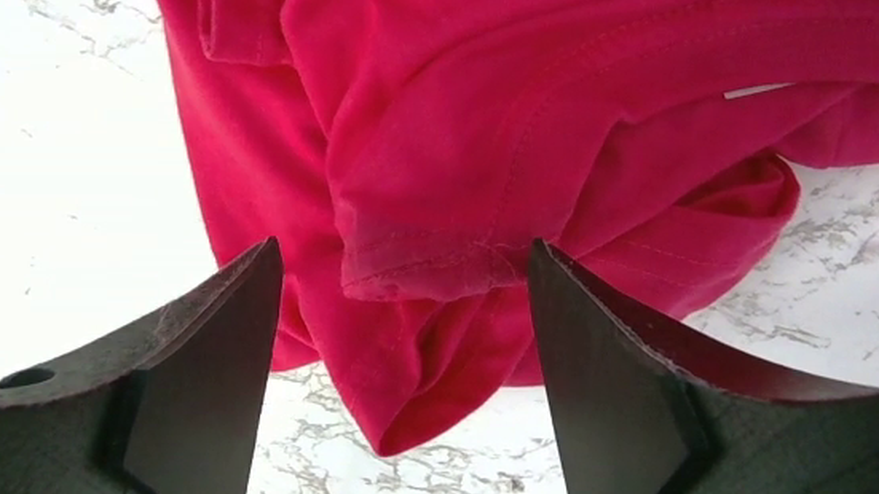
Moving forward 4.5 inches along where it's aimed, does the hand stay short of the red cloth at <468, 19>?
No

To grab the red cloth at <468, 19>, do I steer left or right?
Right

